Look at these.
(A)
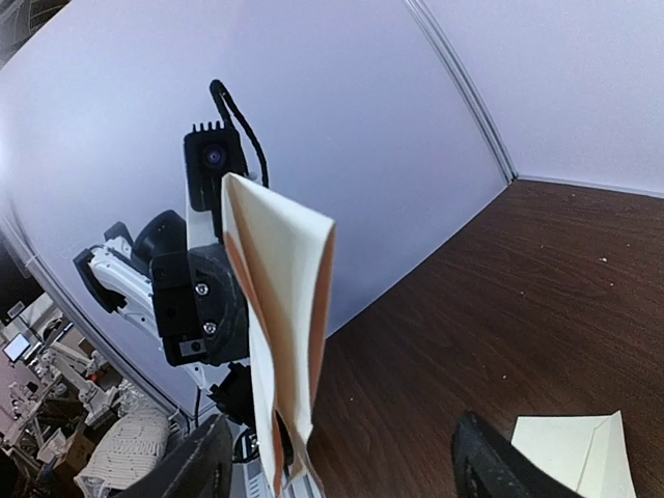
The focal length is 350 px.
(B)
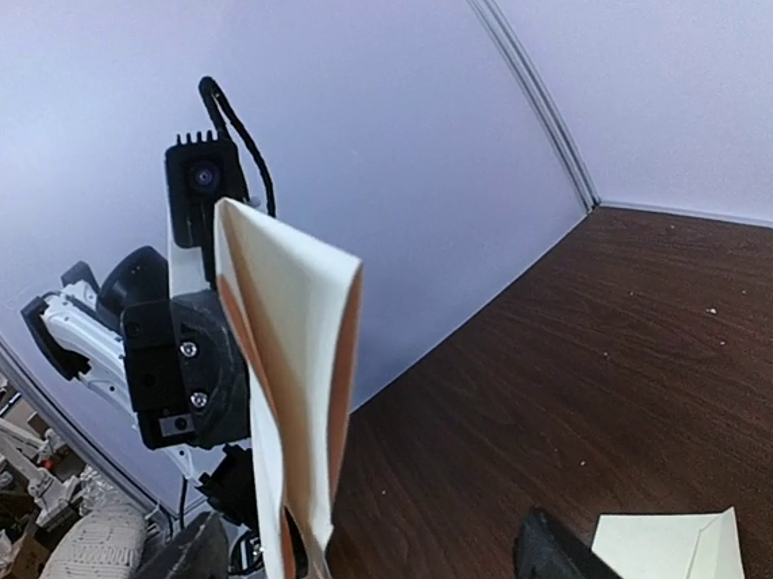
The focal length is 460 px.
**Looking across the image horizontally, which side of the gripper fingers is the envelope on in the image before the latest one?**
right

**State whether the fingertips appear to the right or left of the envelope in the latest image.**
left

